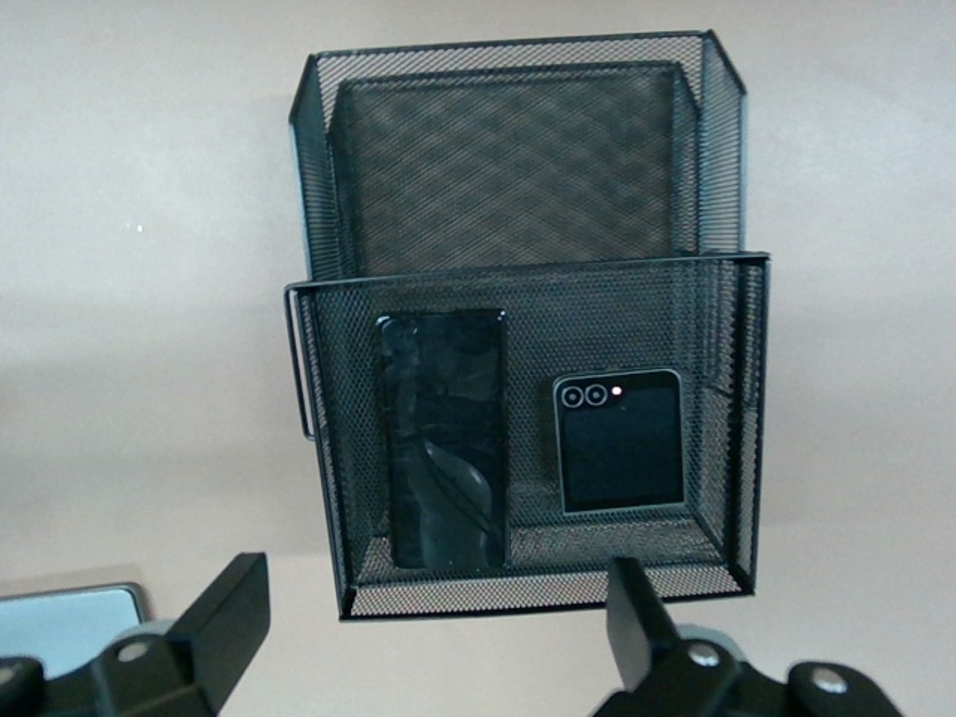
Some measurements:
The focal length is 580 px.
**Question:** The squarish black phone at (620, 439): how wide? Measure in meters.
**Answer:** 0.070 meters

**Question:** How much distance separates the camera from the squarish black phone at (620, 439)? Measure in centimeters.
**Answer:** 33.1 centimeters

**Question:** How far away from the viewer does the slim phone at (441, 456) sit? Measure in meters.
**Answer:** 0.339 meters

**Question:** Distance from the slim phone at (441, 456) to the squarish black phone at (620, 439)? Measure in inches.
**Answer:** 4.1 inches

